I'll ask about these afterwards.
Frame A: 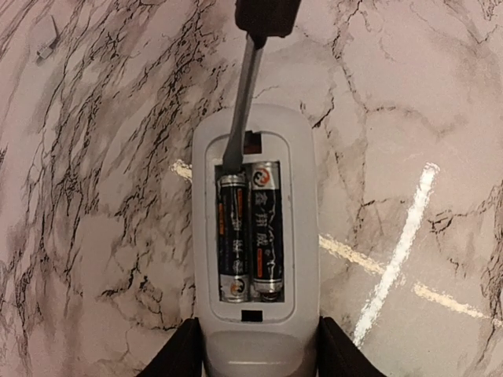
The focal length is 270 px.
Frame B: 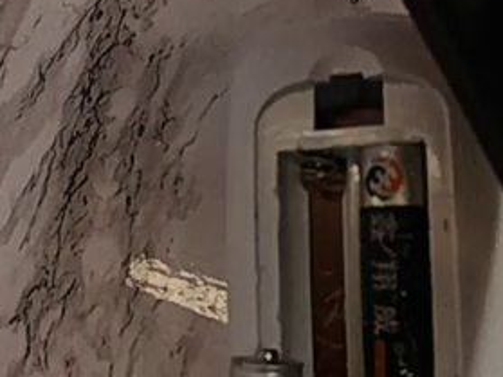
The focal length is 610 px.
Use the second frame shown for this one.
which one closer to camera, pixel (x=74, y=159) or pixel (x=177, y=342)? pixel (x=177, y=342)
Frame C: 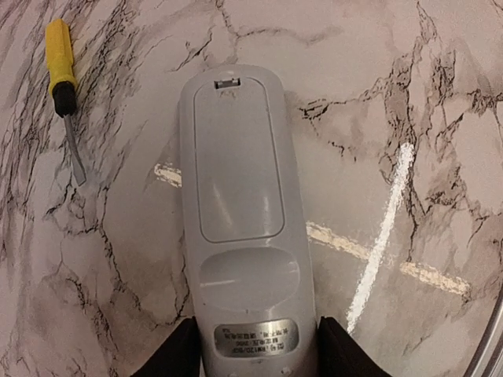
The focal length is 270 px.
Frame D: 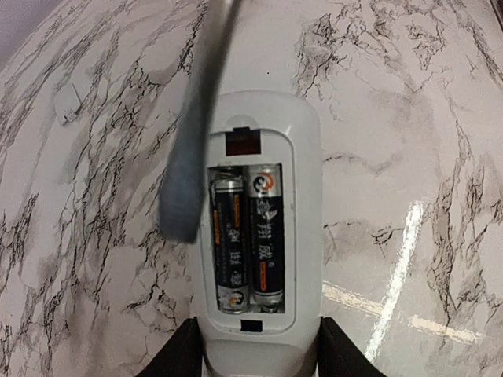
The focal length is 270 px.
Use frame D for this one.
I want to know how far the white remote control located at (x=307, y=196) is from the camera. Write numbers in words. eight centimetres
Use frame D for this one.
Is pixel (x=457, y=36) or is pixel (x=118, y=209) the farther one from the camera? pixel (x=457, y=36)
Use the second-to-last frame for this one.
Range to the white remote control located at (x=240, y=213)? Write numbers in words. nine centimetres
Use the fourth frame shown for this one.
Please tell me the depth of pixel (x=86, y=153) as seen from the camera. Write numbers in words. eighteen centimetres
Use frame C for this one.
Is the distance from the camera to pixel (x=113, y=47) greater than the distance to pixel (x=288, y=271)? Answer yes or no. yes
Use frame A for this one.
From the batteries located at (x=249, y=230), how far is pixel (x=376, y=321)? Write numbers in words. seven centimetres
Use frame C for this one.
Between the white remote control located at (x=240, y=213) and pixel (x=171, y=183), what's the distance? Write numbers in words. five centimetres
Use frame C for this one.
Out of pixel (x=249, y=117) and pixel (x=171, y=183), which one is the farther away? pixel (x=171, y=183)
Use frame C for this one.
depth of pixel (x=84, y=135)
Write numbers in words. thirteen centimetres
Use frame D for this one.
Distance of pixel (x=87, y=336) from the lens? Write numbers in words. fourteen centimetres
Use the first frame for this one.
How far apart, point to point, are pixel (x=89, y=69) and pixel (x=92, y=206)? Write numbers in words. eight centimetres
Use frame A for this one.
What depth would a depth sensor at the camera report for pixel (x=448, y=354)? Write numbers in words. nine centimetres
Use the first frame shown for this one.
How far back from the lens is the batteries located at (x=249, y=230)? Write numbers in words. eight centimetres
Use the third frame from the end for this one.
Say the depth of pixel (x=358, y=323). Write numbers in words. eight centimetres
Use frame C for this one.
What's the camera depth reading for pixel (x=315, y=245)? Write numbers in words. eleven centimetres
